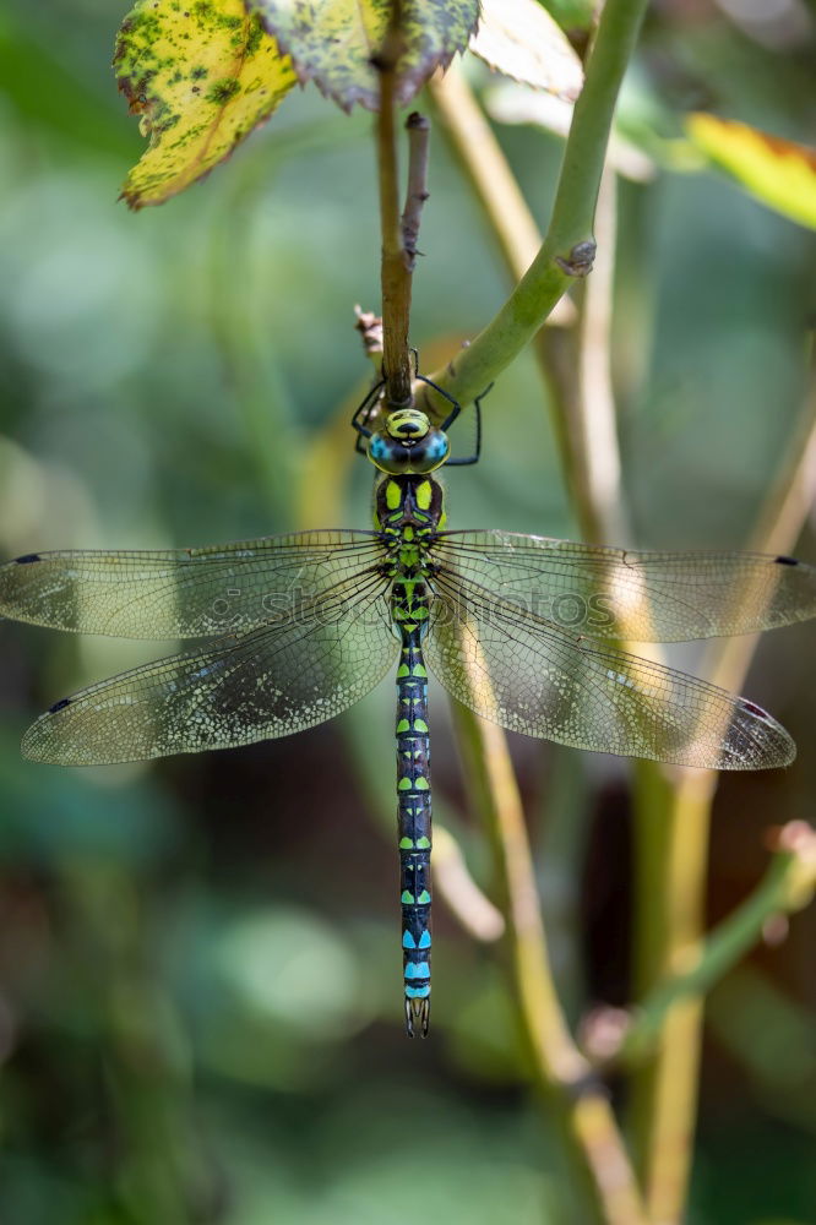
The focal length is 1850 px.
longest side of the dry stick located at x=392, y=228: 1.8 inches
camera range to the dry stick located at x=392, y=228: 8.1 inches
